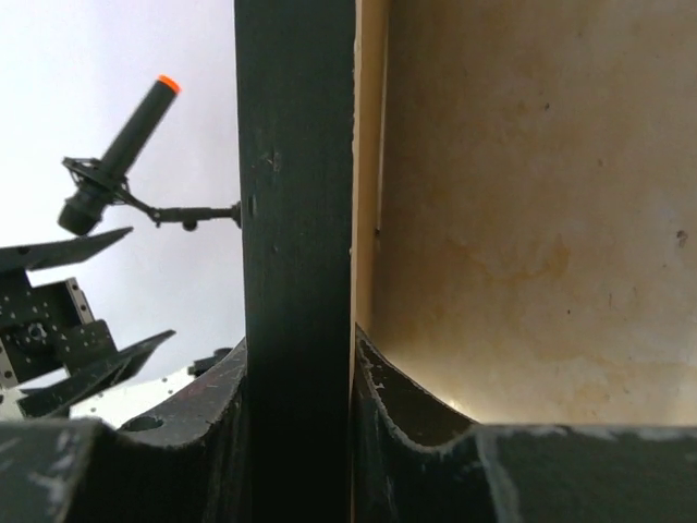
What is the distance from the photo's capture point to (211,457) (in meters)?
0.06

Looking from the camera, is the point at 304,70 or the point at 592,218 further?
the point at 592,218

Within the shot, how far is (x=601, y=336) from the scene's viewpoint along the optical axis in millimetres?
198

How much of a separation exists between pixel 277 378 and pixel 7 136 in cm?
85.4

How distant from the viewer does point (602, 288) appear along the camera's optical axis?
0.644ft

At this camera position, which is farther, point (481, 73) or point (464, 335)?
point (464, 335)

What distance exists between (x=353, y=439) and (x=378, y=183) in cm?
30.5

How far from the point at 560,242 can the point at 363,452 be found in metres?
0.17

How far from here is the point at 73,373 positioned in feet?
1.22

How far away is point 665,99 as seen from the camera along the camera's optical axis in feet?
0.55

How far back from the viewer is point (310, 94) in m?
0.08

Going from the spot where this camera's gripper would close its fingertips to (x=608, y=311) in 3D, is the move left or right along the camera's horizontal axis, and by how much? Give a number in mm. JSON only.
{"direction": "right", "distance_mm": 117}

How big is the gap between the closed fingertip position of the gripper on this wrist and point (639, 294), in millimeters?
126

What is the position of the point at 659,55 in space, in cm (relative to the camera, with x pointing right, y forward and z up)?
(10.7, 16.8, 7.1)

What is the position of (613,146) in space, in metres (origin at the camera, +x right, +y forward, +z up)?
(0.102, 0.187, 0.044)

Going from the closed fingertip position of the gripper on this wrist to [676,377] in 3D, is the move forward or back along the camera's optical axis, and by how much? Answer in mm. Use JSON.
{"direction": "forward", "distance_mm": 21}

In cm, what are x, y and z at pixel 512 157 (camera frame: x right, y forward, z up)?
(8.1, 24.0, 5.2)

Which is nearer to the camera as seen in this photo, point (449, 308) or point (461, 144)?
point (461, 144)

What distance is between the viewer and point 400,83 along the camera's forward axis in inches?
13.72

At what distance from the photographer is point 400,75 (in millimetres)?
348

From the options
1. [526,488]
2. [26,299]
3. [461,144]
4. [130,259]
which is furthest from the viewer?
[130,259]

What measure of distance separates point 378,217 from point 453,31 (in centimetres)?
15.4

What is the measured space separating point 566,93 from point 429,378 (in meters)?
0.21

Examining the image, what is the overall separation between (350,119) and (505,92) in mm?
189

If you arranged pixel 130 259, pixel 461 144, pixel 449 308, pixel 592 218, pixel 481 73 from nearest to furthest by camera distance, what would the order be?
pixel 592 218 < pixel 481 73 < pixel 461 144 < pixel 449 308 < pixel 130 259

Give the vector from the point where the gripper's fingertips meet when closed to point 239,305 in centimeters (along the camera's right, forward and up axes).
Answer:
(-21.5, 81.4, -7.0)

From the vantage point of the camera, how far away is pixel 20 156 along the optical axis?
736 millimetres
